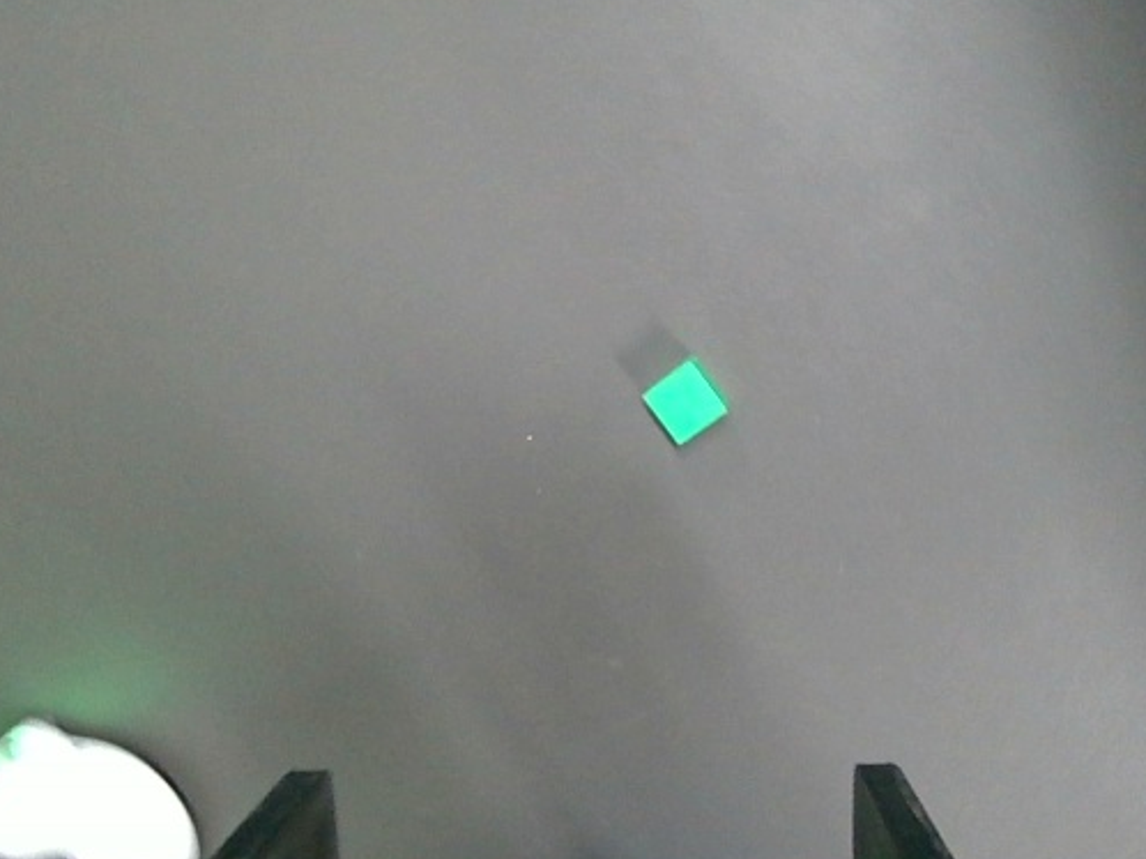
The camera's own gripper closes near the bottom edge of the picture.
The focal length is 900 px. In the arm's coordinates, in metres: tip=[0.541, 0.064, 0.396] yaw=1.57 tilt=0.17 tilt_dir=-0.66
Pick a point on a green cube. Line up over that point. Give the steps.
Green cube: at (686, 404)
Where the gripper would land: (703, 447)
Error right in the picture: about -0.009 m
Error up in the picture: about 0.028 m
Picture right, in the arm's axes = (cos(yaw), sin(yaw)) = (cos(1.57), sin(1.57)) = (0.001, 1.000)
Picture up, in the arm's axes = (-sin(yaw), cos(yaw)) = (-1.000, 0.001)
Move = error right * picture right + error up * picture up = -0.009 * (0.001, 1.000) + 0.028 * (-1.000, 0.001) = (-0.028, -0.009) m
Goal = tip + move = (0.541, 0.064) + (-0.028, -0.009) = (0.513, 0.055) m
Length of the move = sqrt((-0.028)^2 + (-0.009)^2) = 0.029 m
Lined up before moving (within 0.02 m)? 0.029 >= 0.02, so no
